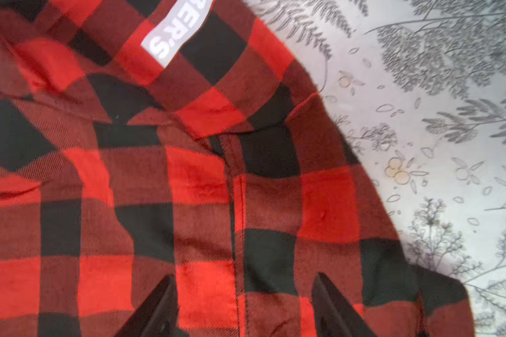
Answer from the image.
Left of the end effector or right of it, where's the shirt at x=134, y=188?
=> left
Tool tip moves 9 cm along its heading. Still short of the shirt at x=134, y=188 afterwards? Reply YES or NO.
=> NO
